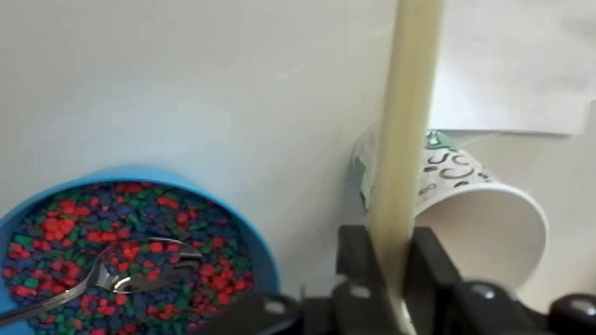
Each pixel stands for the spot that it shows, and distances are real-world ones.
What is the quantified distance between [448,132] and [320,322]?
0.284 m

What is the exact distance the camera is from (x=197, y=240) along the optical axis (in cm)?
36.9

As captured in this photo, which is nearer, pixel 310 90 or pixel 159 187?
pixel 159 187

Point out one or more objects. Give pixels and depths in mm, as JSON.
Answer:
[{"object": "patterned cup", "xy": [475, 219], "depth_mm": 362}, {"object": "pale stick", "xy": [412, 97], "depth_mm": 146}, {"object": "metal spoon", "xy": [96, 278], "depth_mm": 362}]

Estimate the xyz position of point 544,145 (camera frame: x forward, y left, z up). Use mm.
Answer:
(413, -165, 14)

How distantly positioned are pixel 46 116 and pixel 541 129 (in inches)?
12.25

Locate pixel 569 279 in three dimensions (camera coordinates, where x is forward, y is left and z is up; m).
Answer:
(0.483, -0.216, -0.090)

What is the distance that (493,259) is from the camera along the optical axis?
1.122 feet

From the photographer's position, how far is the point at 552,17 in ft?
1.213

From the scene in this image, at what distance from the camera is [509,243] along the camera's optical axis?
335 millimetres

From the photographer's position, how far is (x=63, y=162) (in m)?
0.362

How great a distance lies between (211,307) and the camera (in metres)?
0.386

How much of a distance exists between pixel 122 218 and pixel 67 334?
0.094 meters

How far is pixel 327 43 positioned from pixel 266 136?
68mm

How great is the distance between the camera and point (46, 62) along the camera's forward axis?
333 mm

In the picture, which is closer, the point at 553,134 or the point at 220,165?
the point at 220,165

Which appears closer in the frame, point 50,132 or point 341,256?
point 341,256

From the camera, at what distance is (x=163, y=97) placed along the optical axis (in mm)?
355
